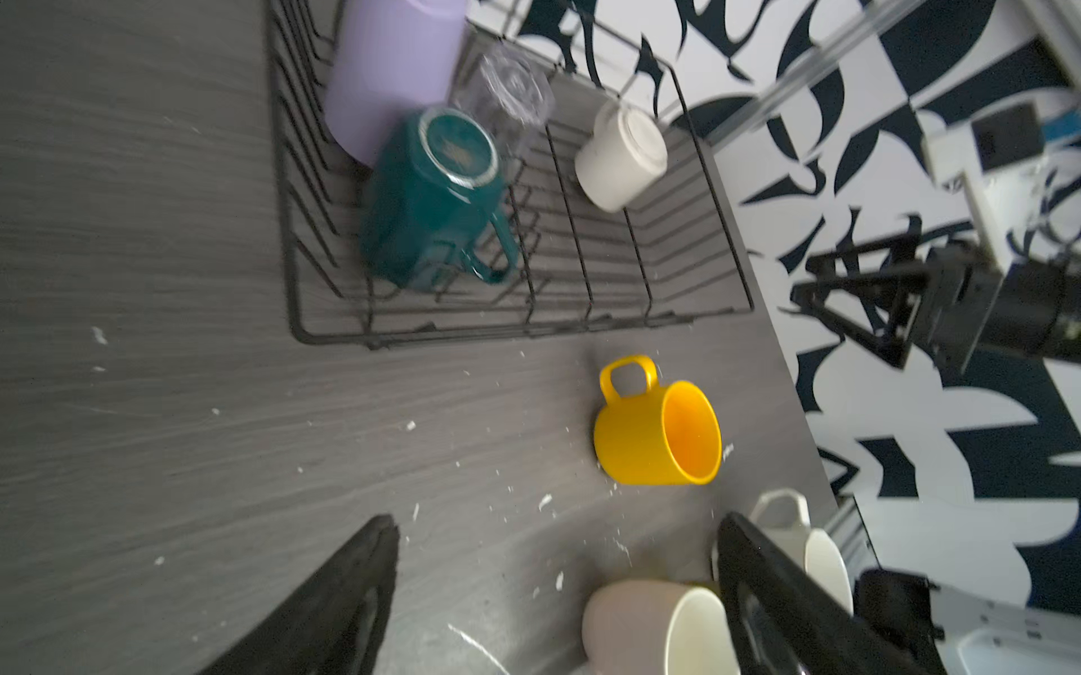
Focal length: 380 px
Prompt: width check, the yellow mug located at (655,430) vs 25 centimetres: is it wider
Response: No

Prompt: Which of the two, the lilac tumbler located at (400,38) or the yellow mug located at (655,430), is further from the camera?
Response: The yellow mug

